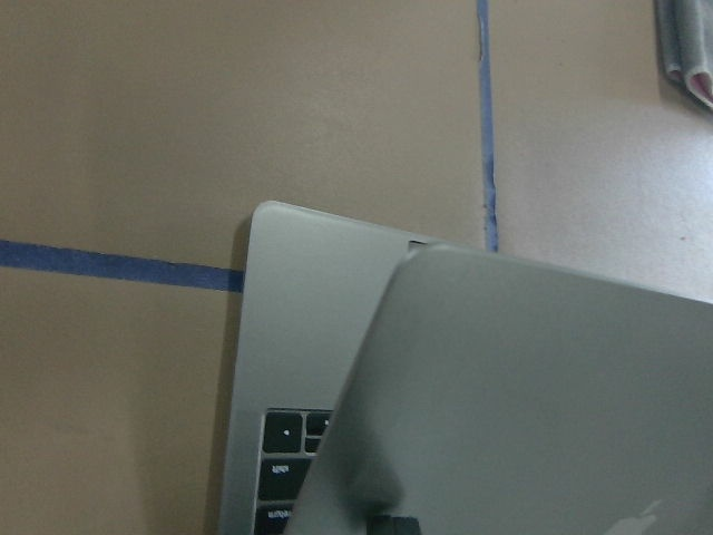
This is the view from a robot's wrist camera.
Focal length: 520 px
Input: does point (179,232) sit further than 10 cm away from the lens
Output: Yes.
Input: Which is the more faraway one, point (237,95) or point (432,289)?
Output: Point (237,95).
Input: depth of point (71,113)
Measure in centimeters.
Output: About 21.5 cm.
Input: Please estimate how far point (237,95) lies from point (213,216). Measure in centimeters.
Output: About 6.3 cm.
